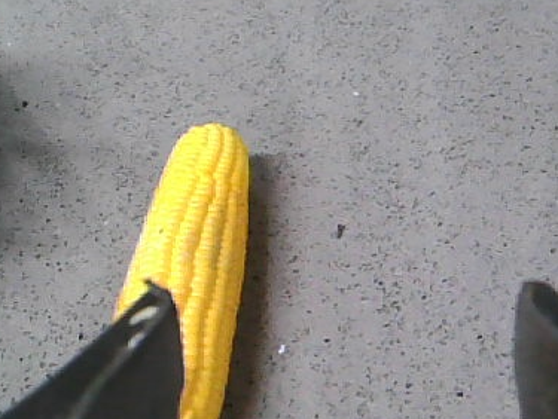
the surface at x=281, y=294 or the surface at x=98, y=98 nearer camera:
The surface at x=281, y=294.
range the corn at x=201, y=228 to the surface at x=438, y=251:
111 millimetres.
the surface at x=438, y=251 z distance from camera:
342 millimetres.
front-most of the corn at x=201, y=228, the surface at x=417, y=115:
The corn at x=201, y=228.
the surface at x=139, y=373-the surface at x=191, y=338 closer to camera:
The surface at x=139, y=373.
estimated depth of the surface at x=344, y=269:
346 millimetres.
straight-line distance the surface at x=417, y=115 to the surface at x=191, y=338:
184 millimetres.
straight-line distance the surface at x=139, y=373 to the surface at x=344, y=269:
252 millimetres.
